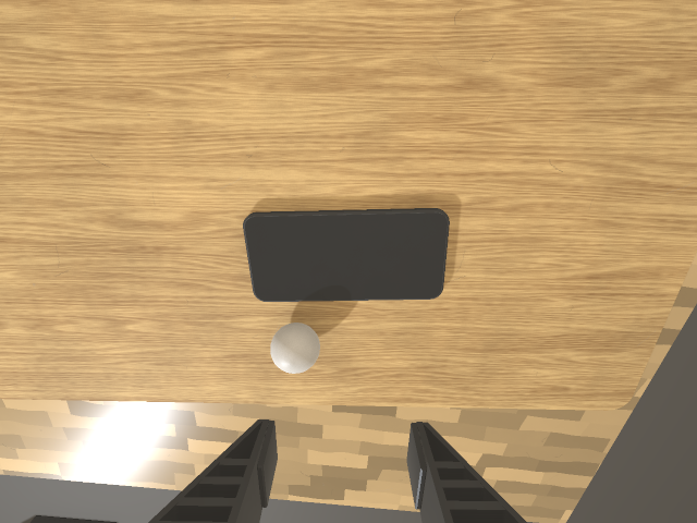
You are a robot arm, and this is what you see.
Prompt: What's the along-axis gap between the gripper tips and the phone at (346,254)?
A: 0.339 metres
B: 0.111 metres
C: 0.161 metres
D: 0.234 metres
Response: C: 0.161 metres

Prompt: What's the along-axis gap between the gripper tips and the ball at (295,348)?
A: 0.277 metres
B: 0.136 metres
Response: B: 0.136 metres

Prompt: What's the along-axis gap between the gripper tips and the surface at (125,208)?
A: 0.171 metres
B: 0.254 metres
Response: A: 0.171 metres

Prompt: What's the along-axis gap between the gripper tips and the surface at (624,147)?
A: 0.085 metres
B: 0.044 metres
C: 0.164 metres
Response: C: 0.164 metres

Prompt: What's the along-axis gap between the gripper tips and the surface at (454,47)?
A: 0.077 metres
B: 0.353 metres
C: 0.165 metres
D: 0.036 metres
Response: C: 0.165 metres

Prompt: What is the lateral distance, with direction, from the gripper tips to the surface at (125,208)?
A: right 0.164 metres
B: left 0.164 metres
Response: B: left 0.164 metres

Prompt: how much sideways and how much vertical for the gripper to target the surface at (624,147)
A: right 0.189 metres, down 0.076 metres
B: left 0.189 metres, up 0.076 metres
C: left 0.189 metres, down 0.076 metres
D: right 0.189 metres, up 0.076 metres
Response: D: right 0.189 metres, up 0.076 metres

